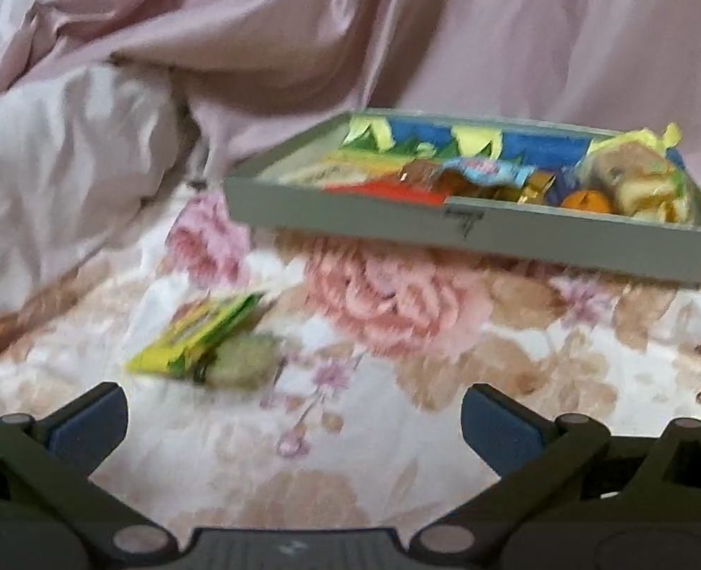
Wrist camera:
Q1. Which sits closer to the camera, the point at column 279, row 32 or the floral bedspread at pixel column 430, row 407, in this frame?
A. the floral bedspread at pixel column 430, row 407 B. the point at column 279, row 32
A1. A. the floral bedspread at pixel column 430, row 407

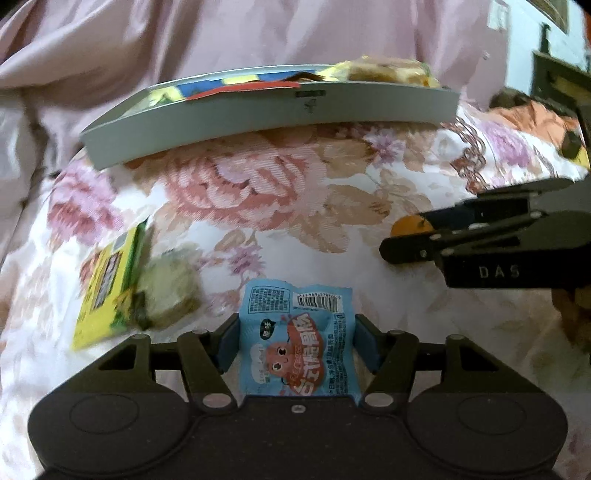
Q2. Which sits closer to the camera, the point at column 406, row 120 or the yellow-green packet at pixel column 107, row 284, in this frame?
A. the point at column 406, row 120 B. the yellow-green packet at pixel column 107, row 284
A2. B. the yellow-green packet at pixel column 107, row 284

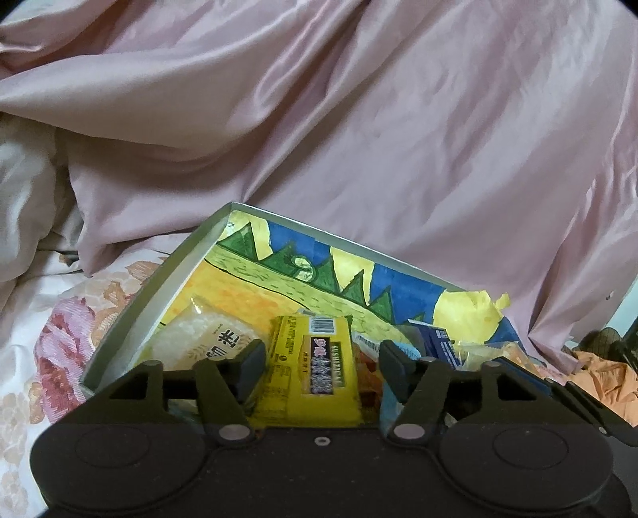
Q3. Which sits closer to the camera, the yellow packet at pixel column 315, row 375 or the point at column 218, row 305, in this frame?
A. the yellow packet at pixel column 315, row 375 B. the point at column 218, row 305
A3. A. the yellow packet at pixel column 315, row 375

